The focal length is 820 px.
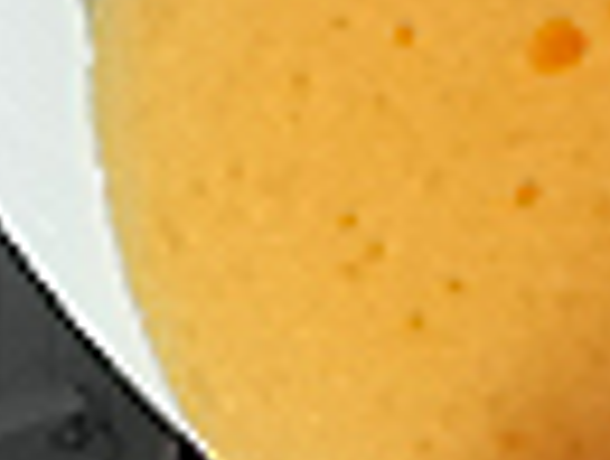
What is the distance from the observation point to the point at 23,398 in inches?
37.03

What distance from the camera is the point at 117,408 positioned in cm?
106.8

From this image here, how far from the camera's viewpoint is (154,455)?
3.859 ft

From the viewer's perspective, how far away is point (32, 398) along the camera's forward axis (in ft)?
3.099
